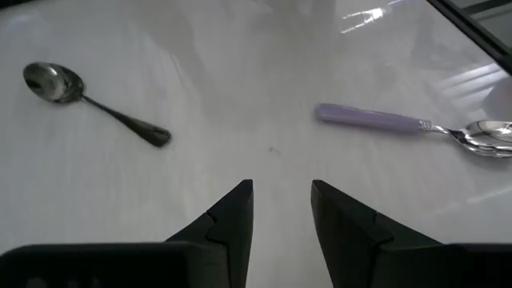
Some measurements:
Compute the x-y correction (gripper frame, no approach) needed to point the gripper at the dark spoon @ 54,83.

left by 240 millimeters, then up by 24 millimeters

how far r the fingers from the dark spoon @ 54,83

311 millimeters

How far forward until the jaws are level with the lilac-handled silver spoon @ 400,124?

117 millimeters

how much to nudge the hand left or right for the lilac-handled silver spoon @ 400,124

right by 111 millimeters

